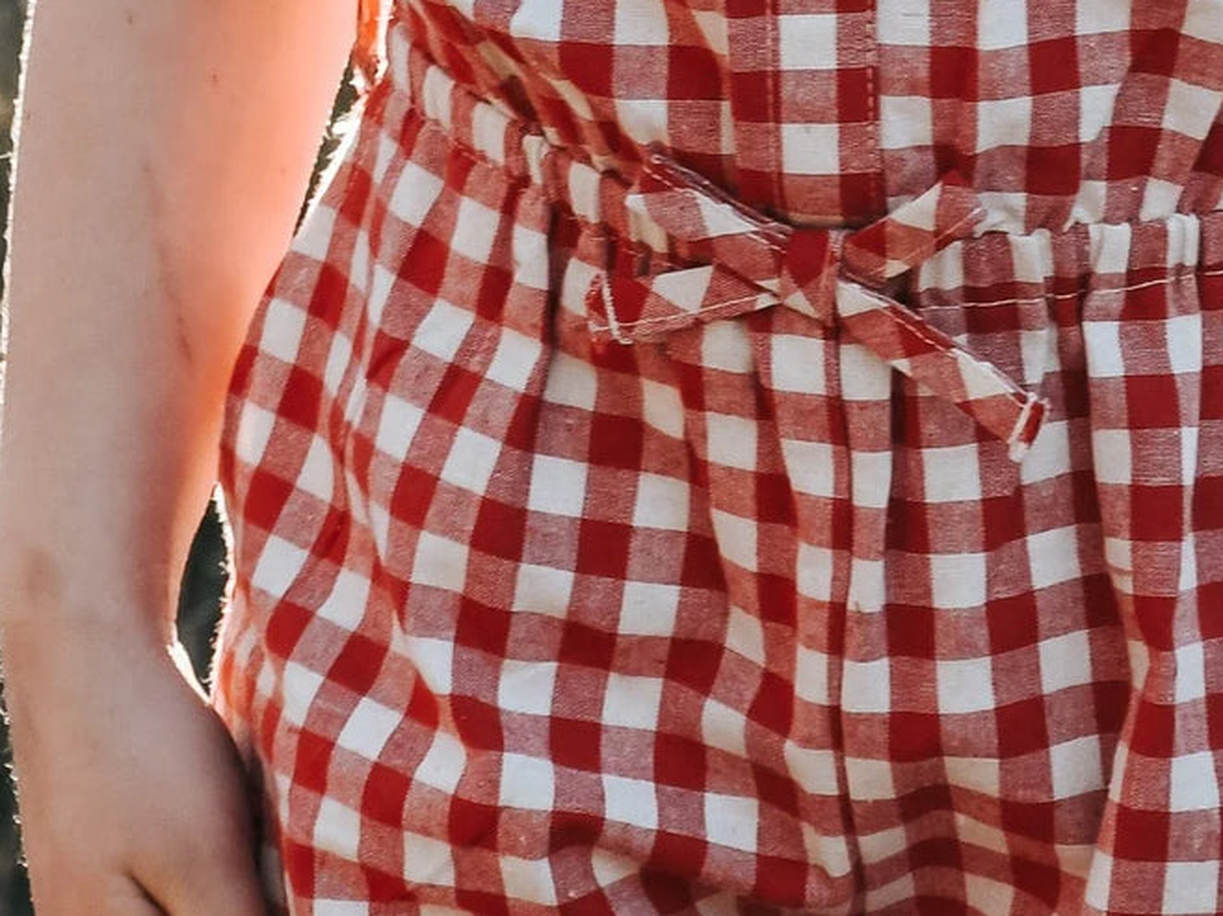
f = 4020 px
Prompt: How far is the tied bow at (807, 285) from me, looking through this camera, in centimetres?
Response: ~72.3 cm

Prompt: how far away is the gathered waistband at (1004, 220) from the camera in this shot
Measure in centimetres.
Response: ~72.3 cm

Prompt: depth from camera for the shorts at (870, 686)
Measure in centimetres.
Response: ~72.3 cm

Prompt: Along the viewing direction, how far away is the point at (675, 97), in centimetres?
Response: ~73.1 cm

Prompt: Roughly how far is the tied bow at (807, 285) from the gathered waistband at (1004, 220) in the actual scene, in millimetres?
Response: ~37 mm

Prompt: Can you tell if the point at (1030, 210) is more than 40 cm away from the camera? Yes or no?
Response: yes

